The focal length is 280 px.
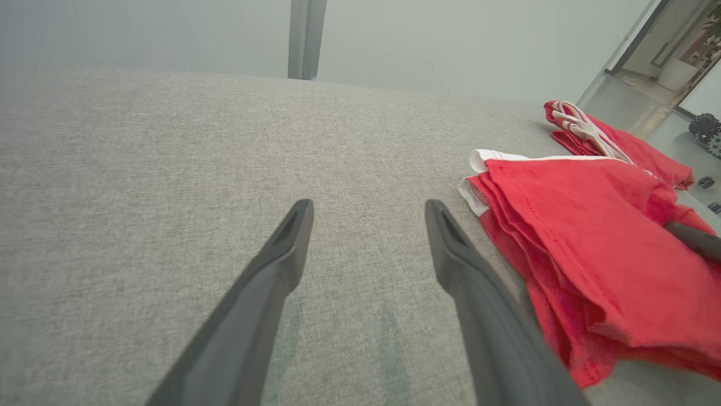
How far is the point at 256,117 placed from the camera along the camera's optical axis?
0.766ft

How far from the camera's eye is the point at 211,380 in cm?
5.5

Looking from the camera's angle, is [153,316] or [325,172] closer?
[153,316]

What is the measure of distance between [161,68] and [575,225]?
2.103 feet

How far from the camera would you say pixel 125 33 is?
432 mm

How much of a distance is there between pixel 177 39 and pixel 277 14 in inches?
7.06

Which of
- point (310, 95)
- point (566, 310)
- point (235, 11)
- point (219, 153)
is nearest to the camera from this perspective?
point (566, 310)

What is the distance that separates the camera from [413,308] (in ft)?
0.49

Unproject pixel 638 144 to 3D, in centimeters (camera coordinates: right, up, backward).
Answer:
(33.7, 7.1, -32.4)

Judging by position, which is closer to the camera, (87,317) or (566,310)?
(87,317)

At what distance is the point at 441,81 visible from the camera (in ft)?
2.36

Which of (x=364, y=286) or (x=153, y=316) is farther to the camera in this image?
(x=364, y=286)

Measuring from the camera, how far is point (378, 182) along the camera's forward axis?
0.21 meters

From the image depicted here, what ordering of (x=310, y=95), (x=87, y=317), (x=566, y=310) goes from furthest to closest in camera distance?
(x=310, y=95) → (x=566, y=310) → (x=87, y=317)

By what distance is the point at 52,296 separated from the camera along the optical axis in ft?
0.36

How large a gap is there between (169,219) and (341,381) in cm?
11.7

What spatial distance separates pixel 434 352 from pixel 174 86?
28.6cm

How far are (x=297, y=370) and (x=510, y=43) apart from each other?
863mm

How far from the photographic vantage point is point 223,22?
18.59 inches

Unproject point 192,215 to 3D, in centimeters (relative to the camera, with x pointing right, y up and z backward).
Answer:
(-9.1, -0.7, -15.1)

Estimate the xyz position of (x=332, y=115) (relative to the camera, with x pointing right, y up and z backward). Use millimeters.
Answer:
(-27, 86, -271)

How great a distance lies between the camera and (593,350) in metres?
0.14

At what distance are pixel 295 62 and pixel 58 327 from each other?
56.9 cm
